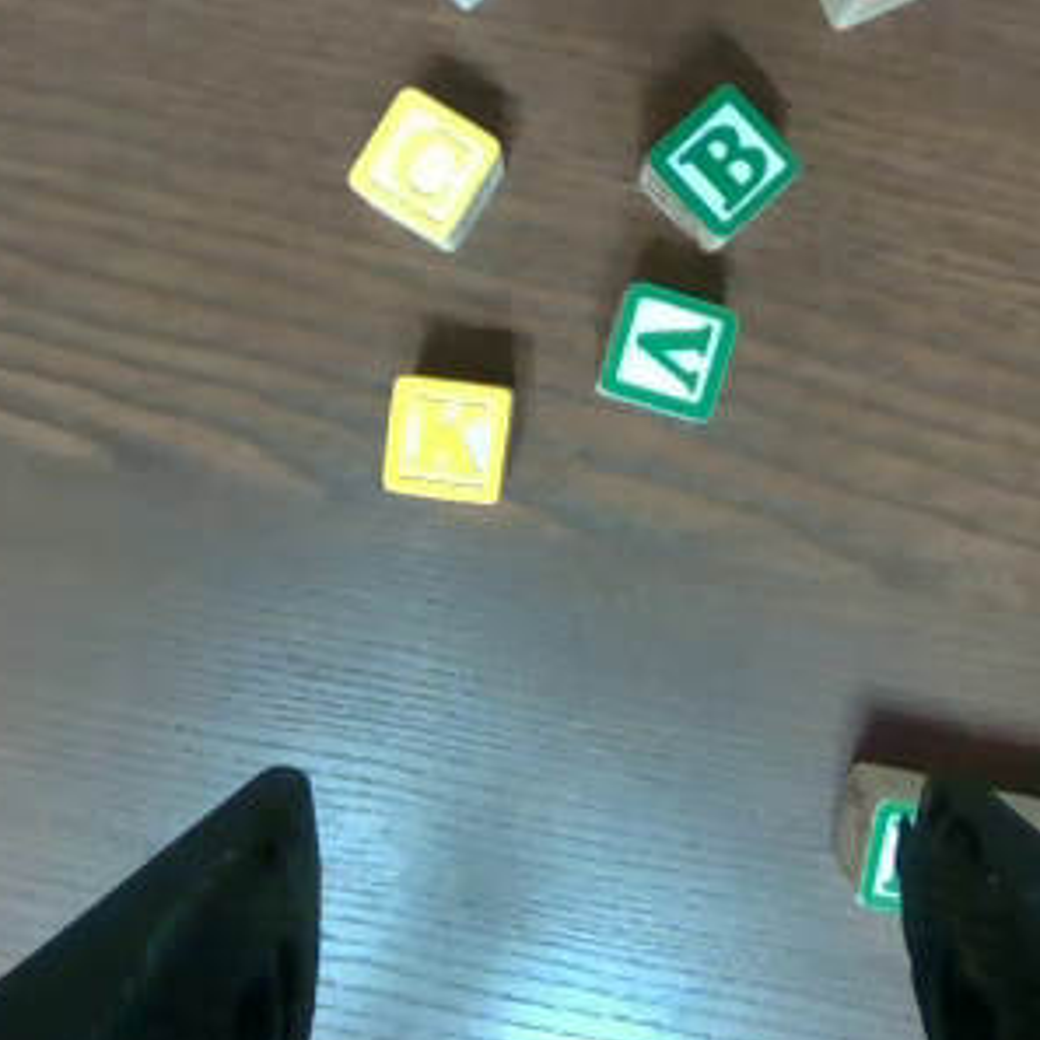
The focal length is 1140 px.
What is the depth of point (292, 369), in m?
0.322
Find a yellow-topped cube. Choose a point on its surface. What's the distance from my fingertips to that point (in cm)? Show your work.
Where the fingertips would meet: pixel (591, 834), depth ≈ 9.5 cm
Yellow-topped cube: pixel (428, 169), depth ≈ 29.2 cm
Forward = object depth − fingertip depth = 29.2 − 9.5 = 19.7 cm
Right of the fingertips ≈ -4.4 cm
Down from the fingertips ≈ -10.1 cm
Total distance = √(forward² + right² + down²) = √(19.7² + (-4.4)² + (-10.1)²) = 22.6 cm
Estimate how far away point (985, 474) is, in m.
0.331
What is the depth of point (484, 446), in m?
0.295
